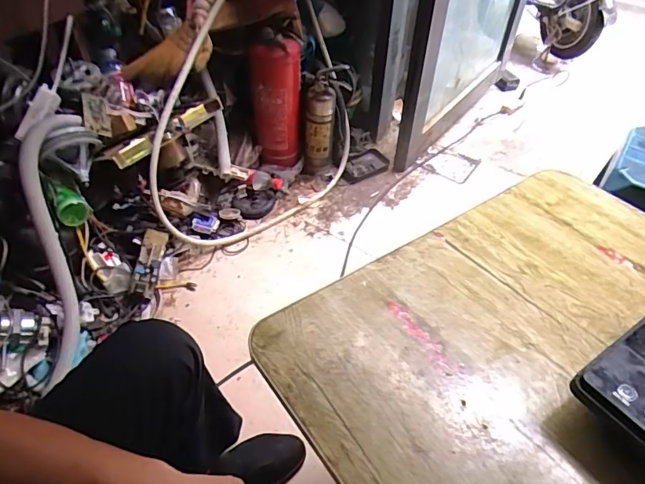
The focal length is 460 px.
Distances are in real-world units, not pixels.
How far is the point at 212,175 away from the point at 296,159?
30.7 centimetres

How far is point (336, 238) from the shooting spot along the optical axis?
53.89 inches

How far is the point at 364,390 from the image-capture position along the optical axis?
52.1 cm

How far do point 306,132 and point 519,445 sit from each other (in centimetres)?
116.4

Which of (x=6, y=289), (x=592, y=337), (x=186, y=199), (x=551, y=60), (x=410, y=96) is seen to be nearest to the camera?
(x=592, y=337)

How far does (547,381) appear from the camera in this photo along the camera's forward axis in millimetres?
536

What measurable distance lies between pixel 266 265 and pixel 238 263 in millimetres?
77

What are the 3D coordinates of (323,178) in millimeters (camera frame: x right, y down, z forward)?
(4, -212, 1538)

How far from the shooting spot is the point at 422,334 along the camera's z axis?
1.905 feet

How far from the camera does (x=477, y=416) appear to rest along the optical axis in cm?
50.0

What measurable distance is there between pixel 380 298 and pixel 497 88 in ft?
5.979

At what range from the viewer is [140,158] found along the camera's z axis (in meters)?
1.134

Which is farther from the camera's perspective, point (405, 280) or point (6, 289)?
point (6, 289)

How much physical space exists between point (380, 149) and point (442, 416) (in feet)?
4.262

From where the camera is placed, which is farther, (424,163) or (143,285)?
(424,163)

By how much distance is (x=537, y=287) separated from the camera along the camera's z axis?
0.640 metres

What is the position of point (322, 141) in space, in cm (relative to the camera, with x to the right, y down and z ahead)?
(0.1, -32.4, 148.2)

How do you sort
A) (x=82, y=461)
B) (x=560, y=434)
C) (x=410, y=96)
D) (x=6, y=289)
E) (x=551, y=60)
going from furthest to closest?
(x=551, y=60) → (x=410, y=96) → (x=6, y=289) → (x=560, y=434) → (x=82, y=461)

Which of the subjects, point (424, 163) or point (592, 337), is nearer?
point (592, 337)

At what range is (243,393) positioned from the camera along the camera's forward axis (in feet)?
3.347

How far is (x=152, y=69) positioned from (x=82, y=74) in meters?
0.169

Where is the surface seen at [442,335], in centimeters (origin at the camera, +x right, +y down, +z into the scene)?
(15.2, 11.9, 57.9)

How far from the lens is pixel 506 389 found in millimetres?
527
